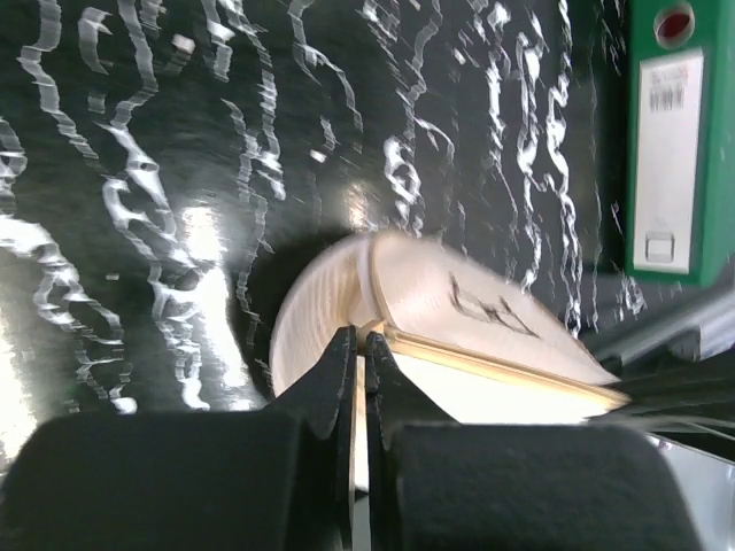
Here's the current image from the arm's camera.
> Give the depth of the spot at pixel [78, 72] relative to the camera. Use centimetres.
20.3 centimetres
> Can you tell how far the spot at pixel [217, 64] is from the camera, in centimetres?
23.4 centimetres
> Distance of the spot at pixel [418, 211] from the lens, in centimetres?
31.7 centimetres
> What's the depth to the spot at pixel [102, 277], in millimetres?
218 millimetres
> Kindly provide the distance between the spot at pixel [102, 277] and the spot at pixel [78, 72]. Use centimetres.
9.5 centimetres
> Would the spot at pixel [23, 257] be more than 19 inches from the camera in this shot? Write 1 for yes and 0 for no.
0
